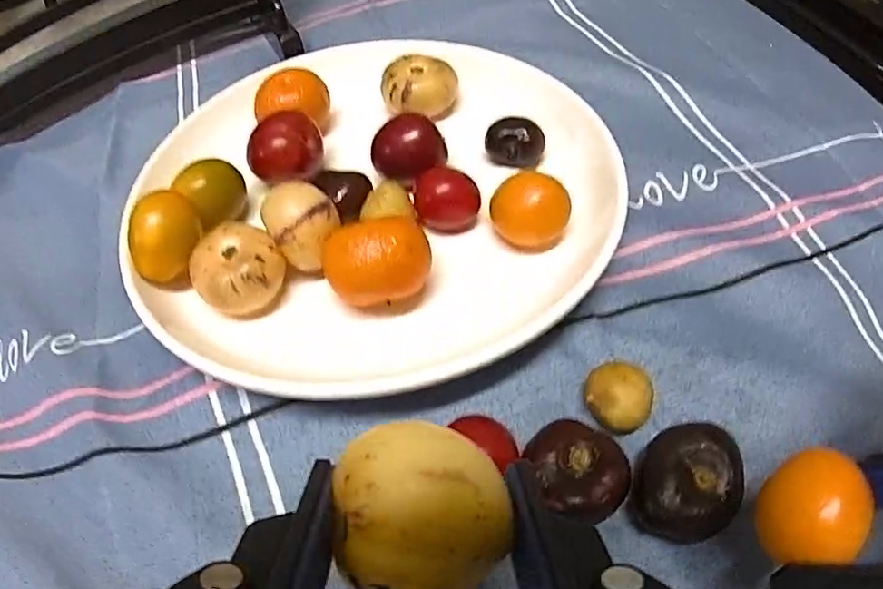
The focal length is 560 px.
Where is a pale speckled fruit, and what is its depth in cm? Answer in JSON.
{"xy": [421, 503], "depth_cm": 9.5}
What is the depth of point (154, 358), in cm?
24.8
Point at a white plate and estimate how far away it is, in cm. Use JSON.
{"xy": [492, 299], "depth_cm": 24.6}
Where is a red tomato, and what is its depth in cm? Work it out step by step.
Location: (446, 196)
Endpoints: (413, 198), (480, 198)
Span in the image = 480 - 413 = 67 px
Actual span ≈ 3.1 cm
Distance from the camera = focal length * actual span / span in the image = 560 * 3.1 / 67 = 25.9 cm
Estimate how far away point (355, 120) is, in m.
0.328
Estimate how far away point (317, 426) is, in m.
0.224
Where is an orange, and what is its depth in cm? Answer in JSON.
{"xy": [815, 507], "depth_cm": 11.7}
